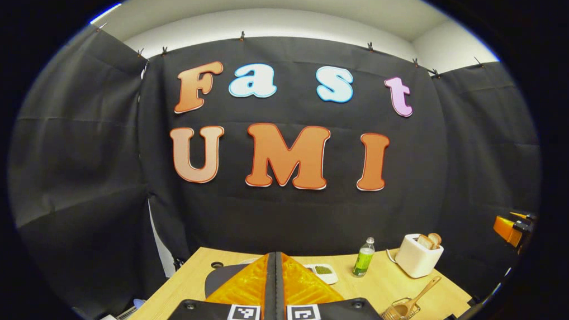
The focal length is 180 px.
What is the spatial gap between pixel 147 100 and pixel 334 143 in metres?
1.100

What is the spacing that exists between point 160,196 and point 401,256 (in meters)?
1.347

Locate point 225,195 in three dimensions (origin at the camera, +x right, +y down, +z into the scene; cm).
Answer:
(-28.4, 19.0, 81.1)

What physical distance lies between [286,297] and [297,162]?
72.4cm

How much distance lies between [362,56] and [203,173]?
115.0 cm

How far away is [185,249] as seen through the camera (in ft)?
3.024

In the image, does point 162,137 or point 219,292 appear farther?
point 162,137

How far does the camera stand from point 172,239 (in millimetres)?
887

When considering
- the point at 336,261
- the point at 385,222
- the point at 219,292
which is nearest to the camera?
the point at 219,292

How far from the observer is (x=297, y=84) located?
796 mm

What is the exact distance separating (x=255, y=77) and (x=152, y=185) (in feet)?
2.924

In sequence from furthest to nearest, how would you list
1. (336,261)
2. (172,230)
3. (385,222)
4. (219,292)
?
(172,230), (385,222), (336,261), (219,292)

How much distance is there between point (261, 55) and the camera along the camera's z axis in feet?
2.624

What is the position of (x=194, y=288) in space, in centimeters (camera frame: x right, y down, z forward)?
(-33.0, 53.1, 43.0)

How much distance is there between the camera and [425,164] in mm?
789

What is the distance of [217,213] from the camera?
0.818 meters

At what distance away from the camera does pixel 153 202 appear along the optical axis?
84.0cm

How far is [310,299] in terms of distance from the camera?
6.8 cm

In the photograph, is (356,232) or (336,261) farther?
(356,232)

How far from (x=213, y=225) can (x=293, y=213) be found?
17.13 inches

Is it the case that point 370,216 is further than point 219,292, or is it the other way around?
point 370,216

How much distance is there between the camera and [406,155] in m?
0.794

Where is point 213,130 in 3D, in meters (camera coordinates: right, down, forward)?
(-0.338, -0.167, 0.799)
